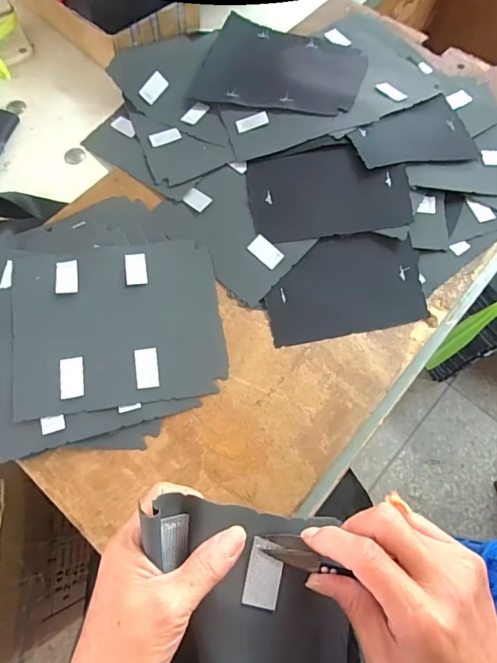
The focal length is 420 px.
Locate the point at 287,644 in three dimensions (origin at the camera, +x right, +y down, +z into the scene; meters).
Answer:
(0.022, 0.178, 0.239)

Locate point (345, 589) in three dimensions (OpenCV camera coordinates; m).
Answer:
(0.053, 0.141, 0.230)

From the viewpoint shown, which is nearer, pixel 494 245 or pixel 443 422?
pixel 494 245

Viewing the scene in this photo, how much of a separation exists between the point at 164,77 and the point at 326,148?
0.776ft

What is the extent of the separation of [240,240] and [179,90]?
0.24 meters

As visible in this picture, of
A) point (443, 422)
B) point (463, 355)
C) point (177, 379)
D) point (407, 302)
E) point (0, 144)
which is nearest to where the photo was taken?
point (177, 379)

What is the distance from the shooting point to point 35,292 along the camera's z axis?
0.41m

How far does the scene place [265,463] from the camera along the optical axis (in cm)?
37.9

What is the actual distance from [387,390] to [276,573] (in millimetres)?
220

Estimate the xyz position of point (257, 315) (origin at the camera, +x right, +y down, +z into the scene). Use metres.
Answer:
(0.009, -0.016, 0.429)

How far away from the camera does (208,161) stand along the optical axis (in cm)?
48.5

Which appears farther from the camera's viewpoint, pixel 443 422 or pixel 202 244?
pixel 443 422

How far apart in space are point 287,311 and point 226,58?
36.4 centimetres

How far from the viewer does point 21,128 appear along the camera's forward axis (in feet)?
1.70

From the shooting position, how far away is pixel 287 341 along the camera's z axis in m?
0.42

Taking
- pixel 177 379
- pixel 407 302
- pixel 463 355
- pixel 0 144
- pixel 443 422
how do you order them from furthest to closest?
pixel 443 422
pixel 463 355
pixel 0 144
pixel 407 302
pixel 177 379

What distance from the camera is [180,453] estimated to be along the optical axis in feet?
1.25

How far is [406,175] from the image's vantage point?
0.46m

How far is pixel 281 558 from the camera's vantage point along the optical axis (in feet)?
0.80

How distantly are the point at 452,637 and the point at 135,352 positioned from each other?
1.008 feet

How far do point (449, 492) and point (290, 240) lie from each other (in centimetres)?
99.9

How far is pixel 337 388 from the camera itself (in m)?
0.41

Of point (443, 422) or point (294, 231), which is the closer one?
point (294, 231)
